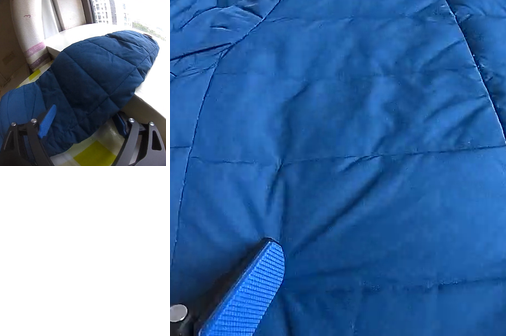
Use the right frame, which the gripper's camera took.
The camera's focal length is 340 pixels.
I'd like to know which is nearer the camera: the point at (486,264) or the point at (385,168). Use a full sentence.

Comparing how far the point at (486,264) and the point at (385,168) are from the camera, the nearer is the point at (486,264).

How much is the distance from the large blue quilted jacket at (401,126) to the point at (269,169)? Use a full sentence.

Measured in 3D, the distance from the large blue quilted jacket at (401,126) to the point at (269,169) is 6.0 centimeters.

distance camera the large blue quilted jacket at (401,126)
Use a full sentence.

The z-distance from the camera to the large blue quilted jacket at (401,126) is 14.1 centimeters.

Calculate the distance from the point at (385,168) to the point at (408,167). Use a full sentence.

As the crow flies, the point at (385,168) to the point at (408,167) is 0.9 centimeters.

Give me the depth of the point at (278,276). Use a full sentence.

From the look of it, the point at (278,276) is 11.5 centimeters from the camera.

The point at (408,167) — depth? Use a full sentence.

In this image, the depth of the point at (408,167) is roughly 13.0 centimeters.

